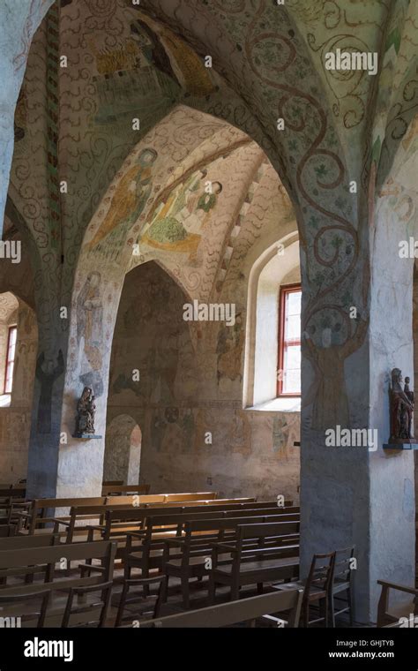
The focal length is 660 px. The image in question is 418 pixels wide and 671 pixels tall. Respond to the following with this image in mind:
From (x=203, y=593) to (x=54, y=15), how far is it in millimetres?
8998

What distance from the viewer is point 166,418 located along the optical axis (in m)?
17.8

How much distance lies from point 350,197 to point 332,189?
10.7 inches

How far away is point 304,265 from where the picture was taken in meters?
8.71

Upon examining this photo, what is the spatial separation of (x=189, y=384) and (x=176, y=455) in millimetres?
1867

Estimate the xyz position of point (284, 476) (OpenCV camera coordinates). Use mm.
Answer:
(1665, 3106, 14602)

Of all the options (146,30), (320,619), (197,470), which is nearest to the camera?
(320,619)

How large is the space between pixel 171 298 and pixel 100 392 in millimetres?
5813

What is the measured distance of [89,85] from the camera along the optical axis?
1170 centimetres

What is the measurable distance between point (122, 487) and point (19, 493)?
7.46 feet

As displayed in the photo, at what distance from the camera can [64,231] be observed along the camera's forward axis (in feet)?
41.5

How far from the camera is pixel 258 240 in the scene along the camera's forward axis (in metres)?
16.2

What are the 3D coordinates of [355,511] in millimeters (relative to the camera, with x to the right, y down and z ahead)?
(1714, 2053, 7719)

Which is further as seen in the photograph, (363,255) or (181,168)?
(181,168)

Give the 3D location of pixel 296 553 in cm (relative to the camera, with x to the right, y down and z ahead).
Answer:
(113, 279, 850)

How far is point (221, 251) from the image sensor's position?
54.5ft

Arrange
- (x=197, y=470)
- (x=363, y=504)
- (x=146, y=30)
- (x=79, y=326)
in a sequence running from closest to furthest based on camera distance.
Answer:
(x=363, y=504) < (x=146, y=30) < (x=79, y=326) < (x=197, y=470)

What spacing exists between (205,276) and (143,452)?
524 cm

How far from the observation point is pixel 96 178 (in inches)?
484

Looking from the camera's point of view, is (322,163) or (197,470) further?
(197,470)

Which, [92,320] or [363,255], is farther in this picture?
[92,320]

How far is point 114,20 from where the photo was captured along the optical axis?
411 inches

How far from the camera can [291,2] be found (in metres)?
7.98
